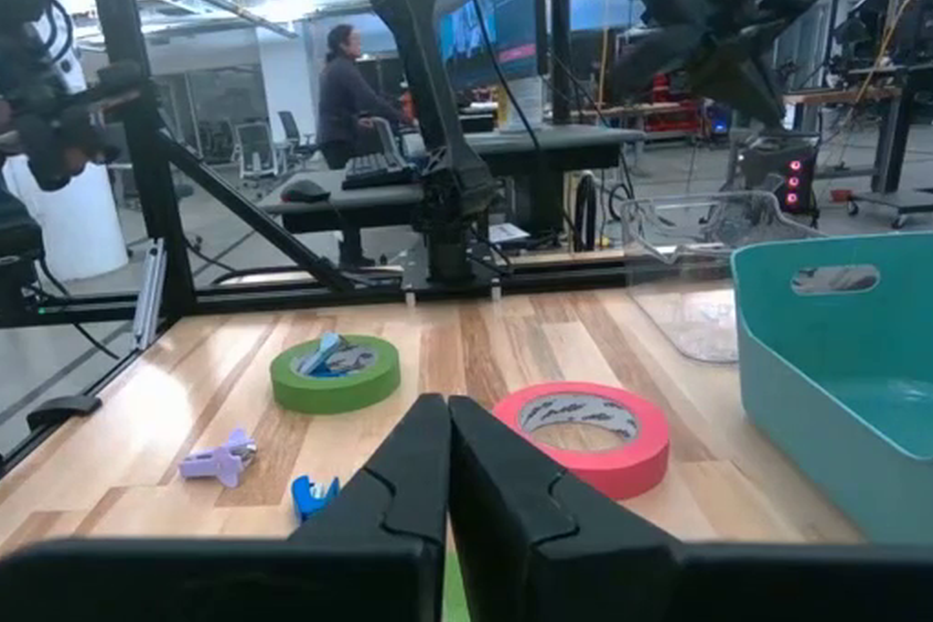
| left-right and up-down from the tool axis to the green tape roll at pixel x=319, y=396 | left 7 cm, then down 18 cm |
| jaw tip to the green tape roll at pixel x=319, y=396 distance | 41 cm |
